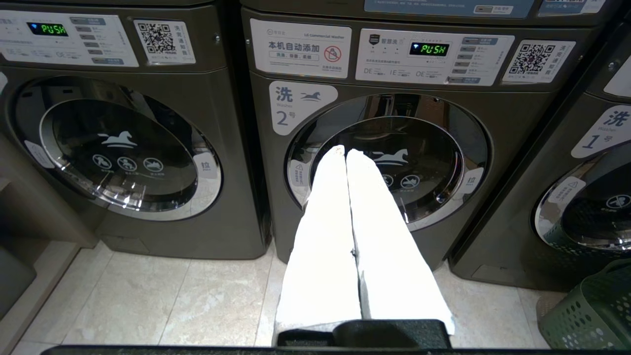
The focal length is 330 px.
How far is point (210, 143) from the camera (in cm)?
84.7
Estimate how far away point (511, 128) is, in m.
0.743
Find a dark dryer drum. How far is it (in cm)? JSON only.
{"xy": [119, 102], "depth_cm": 75.8}
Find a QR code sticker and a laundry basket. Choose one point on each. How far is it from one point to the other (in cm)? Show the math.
QR code sticker: pixel (156, 35), depth ≈ 62.7 cm
Laundry basket: pixel (585, 323), depth ≈ 95.0 cm
Difference in the image plane ≈ 131.4 cm
Depth difference = 95.0 − 62.7 = 32.3 cm
Distance = √(difference in the image plane² + depth difference²) = √(131.4² + 32.3²) = 135.3 cm
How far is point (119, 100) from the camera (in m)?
0.752
